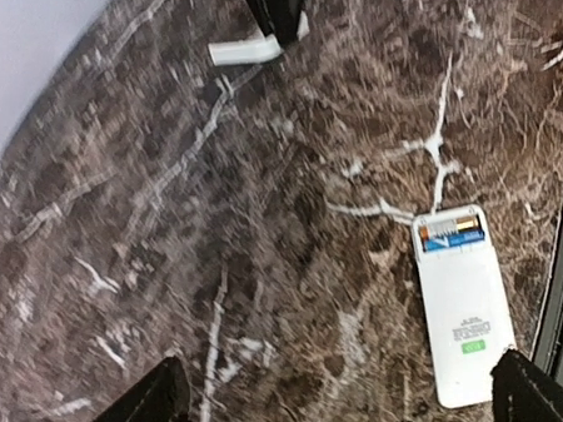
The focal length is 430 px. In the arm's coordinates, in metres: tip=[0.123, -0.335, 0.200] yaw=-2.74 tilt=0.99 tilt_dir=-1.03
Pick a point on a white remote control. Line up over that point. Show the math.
White remote control: at (469, 323)
Where the gripper would land: (403, 385)
Gap right in the picture ≈ 0.046 m
Gap up in the picture ≈ 0.036 m
Picture right, in the arm's axes = (cos(yaw), sin(yaw)) = (cos(-2.74), sin(-2.74)) = (-0.920, -0.391)
Picture up, in the arm's axes = (-sin(yaw), cos(yaw)) = (0.391, -0.920)
Move = gap right * picture right + gap up * picture up = 0.046 * (-0.920, -0.391) + 0.036 * (0.391, -0.920) = (-0.028, -0.051) m
Goal = tip + move = (0.123, -0.335) + (-0.028, -0.051) = (0.095, -0.386) m
Length of the move = sqrt((-0.028)^2 + (-0.051)^2) = 0.058 m
Already lined up (within 0.02 m)? 0.058 >= 0.02, so no
